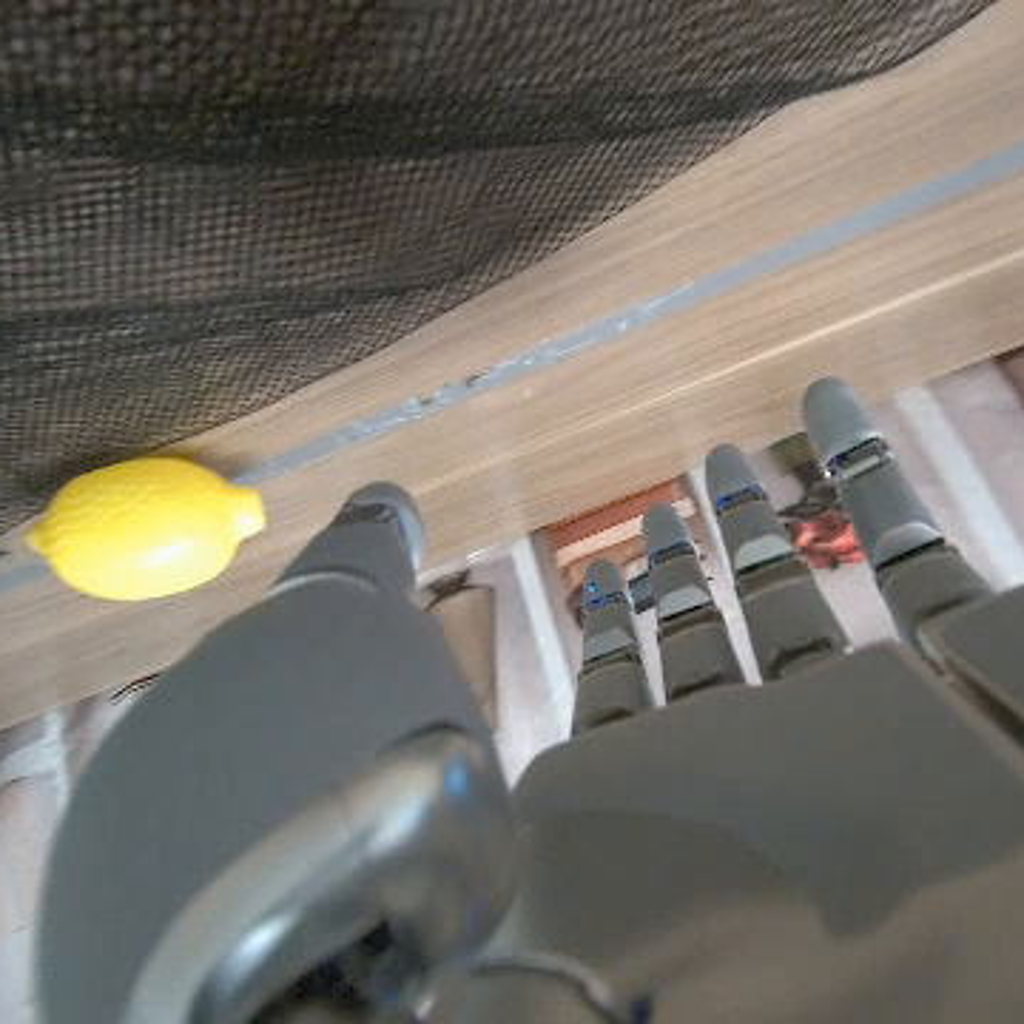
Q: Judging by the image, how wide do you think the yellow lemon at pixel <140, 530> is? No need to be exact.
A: roughly 6 cm
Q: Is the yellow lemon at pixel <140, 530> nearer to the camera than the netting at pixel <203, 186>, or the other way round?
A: the netting
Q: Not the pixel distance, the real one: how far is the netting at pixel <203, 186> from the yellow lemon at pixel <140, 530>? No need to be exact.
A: roughly 15 cm
